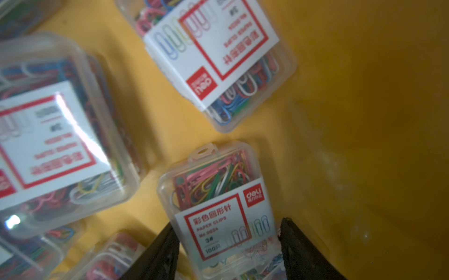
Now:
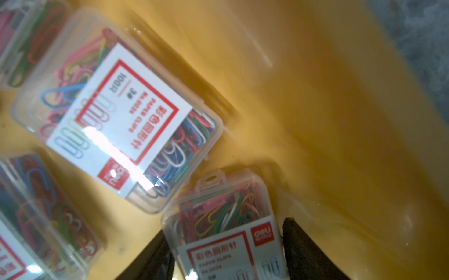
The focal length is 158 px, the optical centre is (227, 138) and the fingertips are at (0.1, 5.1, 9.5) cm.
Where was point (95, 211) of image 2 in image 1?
[144, 133]
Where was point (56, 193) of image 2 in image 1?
[112, 104]
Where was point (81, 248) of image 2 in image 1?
[134, 163]
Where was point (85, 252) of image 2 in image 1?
[137, 167]
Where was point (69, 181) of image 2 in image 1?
[124, 98]
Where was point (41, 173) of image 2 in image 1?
[102, 81]
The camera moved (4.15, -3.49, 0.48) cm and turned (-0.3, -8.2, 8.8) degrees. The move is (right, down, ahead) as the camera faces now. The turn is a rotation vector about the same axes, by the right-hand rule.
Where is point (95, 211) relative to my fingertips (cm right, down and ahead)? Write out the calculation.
Same point in image 1: (144, 133)
Lens distortion: small
Corrected for the turn = (144, 133) rotated by (0.3, 8.2, -8.8) degrees = (171, 143)
Shift in x = 171 - 95 = 76 px
Pixels from centre = 171 - 227 = -56 px
Depth = (focal length * move right - pixels from centre * move ahead) / shift = (158 * 4.15 - (-56) * 0.48) / 76 = (655.7 - (-26.88)) / 76 = 682.58 / 76 = 9.0 cm
Right of the camera ~ -7.6 cm
Down from the camera ~ 3.9 cm
Offset = (right, down, depth) - fingertips = (-7.6, 3.9, 9.0) - (0.1, 5.1, 9.5) = (-7.7, -1.2, -0.5) cm
Between the fingers? no
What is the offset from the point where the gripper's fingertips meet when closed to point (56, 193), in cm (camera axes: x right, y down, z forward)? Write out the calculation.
Same point in image 1: (112, 104)
Lens distortion: small
Corrected for the turn = (112, 104) rotated by (0.3, 8.2, -8.8) degrees = (140, 121)
Shift in x = 140 - 56 = 84 px
Pixels from centre = 140 - 227 = -87 px
Depth = (focal length * move right - pixels from centre * move ahead) / shift = (158 * 4.15 - (-87) * 0.48) / 84 = (655.7 - (-41.76)) / 84 = 697.46 / 84 = 8.3 cm
Right of the camera ~ -9.1 cm
Down from the camera ~ 2.7 cm
Offset = (right, down, depth) - fingertips = (-9.1, 2.7, 8.3) - (0.1, 5.1, 9.5) = (-9.2, -2.4, -1.2) cm
Between the fingers? no
